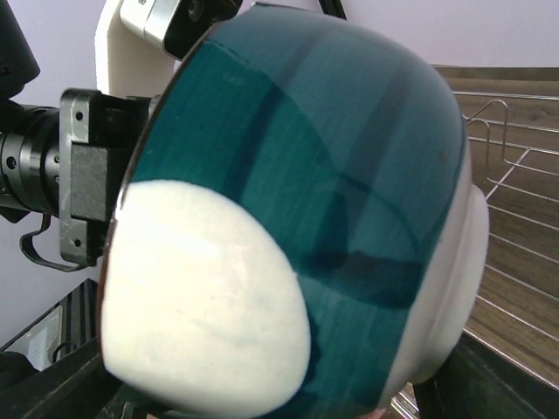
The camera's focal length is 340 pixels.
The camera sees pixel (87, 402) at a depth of 5.6 centimeters.
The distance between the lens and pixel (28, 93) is 52.5 centimeters.
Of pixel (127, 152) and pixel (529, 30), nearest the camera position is pixel (127, 152).
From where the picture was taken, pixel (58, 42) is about 51.7 centimeters away.
